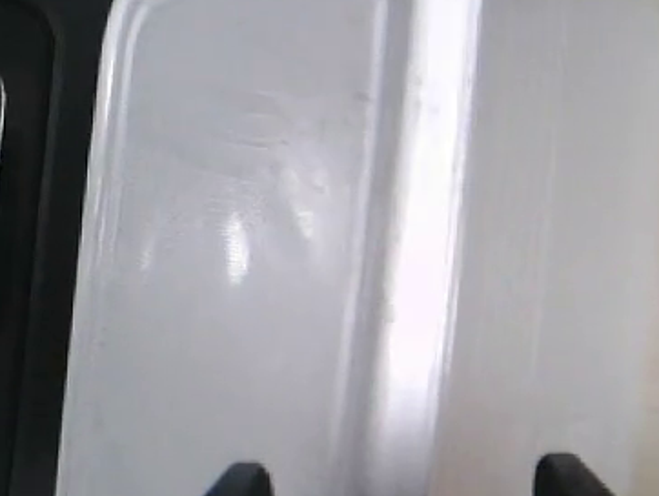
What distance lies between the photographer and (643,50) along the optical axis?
171 mm

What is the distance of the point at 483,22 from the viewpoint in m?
0.211

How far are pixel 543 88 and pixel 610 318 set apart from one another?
0.175 feet

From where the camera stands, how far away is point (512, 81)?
0.659ft

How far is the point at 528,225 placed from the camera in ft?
0.631

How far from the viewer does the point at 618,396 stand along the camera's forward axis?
0.551 feet

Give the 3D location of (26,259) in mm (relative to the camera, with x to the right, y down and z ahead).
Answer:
(-111, 5, 341)

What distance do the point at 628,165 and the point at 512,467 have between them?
6.9 centimetres

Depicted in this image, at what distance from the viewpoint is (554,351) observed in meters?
0.183

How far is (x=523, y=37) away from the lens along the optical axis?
19.9cm

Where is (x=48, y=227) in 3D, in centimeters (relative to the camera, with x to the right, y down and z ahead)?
(-10.3, -0.7, 34.2)

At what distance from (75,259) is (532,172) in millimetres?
209

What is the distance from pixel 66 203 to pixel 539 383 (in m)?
0.216

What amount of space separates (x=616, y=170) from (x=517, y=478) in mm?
68

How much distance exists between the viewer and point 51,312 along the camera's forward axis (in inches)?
13.65

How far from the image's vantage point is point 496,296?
199 mm

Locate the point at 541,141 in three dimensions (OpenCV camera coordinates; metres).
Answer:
(0.046, -0.023, 0.192)
